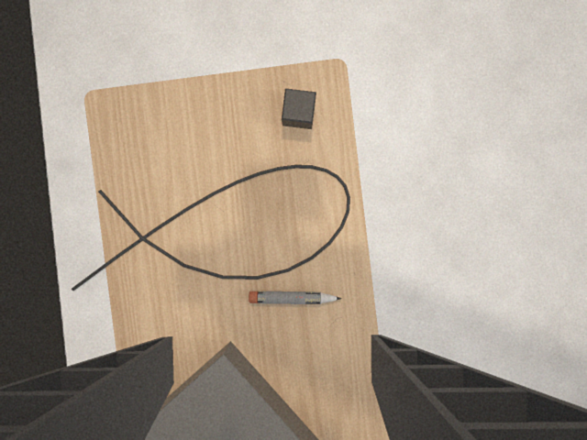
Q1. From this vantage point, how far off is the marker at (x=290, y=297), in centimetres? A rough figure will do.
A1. 39 cm

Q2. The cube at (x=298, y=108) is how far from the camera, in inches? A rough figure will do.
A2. 15 in

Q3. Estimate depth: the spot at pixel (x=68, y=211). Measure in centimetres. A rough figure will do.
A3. 41 cm

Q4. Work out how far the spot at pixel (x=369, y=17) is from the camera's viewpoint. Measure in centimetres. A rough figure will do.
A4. 40 cm

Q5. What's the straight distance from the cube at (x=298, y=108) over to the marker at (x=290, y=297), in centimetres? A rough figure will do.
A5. 18 cm

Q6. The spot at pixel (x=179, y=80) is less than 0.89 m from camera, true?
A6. Yes

